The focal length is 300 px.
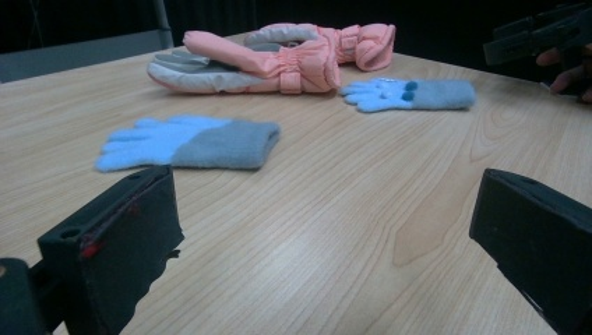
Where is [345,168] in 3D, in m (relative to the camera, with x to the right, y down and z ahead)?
(0.037, 0.000, 0.225)

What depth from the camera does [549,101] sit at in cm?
33.3

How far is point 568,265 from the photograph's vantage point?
6.2 cm

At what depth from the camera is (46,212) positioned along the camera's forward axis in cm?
18.3

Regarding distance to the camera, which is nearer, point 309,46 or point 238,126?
point 238,126

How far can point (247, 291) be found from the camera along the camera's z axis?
0.142 meters

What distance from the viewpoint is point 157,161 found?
0.725 feet

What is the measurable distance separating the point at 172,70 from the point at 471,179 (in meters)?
0.293

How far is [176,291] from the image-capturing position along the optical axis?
0.465 ft

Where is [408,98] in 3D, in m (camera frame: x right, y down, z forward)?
(0.116, -0.072, 0.312)

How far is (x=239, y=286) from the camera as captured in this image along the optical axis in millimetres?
144

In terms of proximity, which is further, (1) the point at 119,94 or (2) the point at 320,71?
(1) the point at 119,94

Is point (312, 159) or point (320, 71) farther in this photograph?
point (320, 71)

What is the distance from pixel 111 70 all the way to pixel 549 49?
1.734ft

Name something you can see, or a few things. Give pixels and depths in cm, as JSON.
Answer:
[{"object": "grey palm", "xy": [218, 67], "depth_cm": 32.4}]

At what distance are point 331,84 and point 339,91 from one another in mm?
29

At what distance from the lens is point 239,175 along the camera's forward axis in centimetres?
21.7

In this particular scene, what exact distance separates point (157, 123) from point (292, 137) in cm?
12.0
